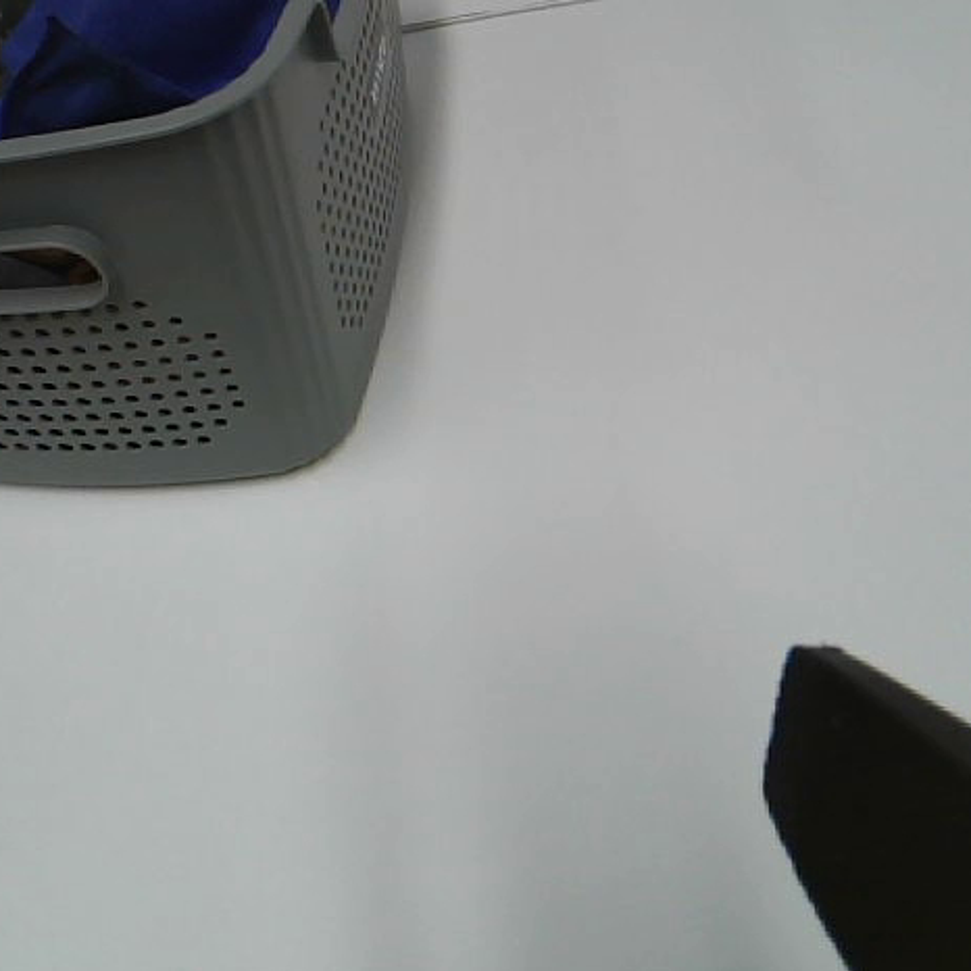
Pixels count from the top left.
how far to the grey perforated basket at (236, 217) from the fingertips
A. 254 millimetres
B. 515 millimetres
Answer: A
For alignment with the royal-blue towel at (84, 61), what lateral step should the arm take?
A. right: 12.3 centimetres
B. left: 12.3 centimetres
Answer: B
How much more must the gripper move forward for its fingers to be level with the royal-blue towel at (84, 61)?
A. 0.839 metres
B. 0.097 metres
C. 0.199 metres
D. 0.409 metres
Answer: D
